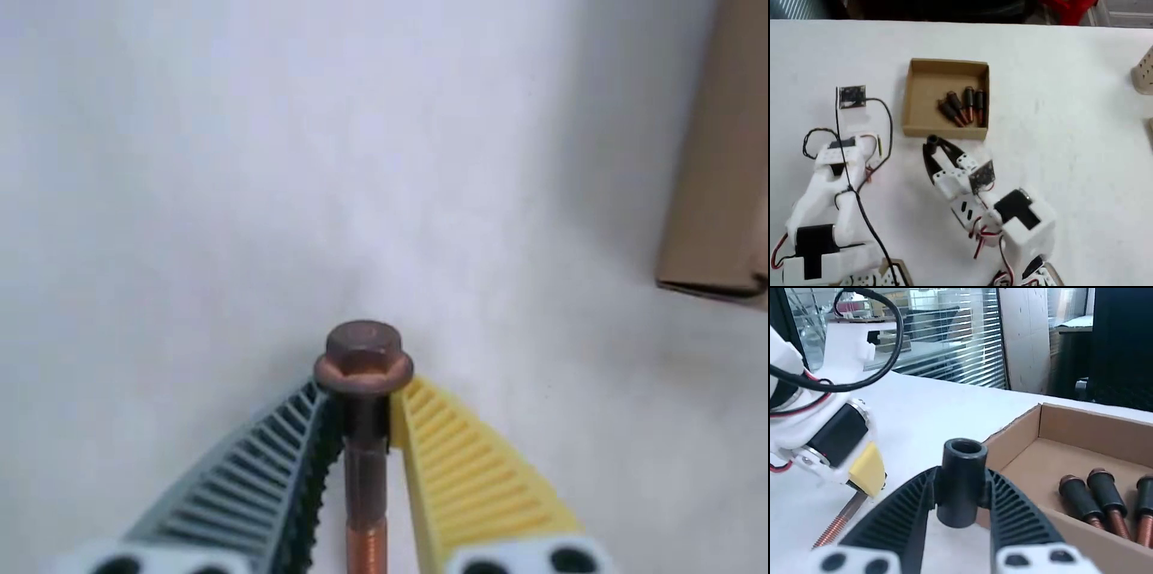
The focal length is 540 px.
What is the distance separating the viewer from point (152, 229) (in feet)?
0.470

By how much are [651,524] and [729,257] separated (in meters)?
0.073

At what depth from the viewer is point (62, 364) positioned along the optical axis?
14.3 centimetres

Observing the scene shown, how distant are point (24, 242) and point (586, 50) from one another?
15.6cm

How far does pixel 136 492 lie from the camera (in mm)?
141

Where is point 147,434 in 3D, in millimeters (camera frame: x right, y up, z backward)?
(-62, -38, -142)

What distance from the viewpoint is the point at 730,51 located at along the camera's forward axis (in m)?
0.123

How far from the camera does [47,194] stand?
0.473ft

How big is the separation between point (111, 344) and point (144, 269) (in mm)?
22

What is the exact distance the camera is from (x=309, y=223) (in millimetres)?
142

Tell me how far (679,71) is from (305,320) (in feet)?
0.382

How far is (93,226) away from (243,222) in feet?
0.130

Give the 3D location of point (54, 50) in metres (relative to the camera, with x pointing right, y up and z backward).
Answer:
(-0.089, 0.064, -0.145)

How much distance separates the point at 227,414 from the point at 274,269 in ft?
0.130

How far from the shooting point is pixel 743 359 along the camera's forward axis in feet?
0.453

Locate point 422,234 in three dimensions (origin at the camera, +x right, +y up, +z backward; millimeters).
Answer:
(10, 14, -141)

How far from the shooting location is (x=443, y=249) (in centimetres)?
14.1

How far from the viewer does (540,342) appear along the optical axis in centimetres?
14.0
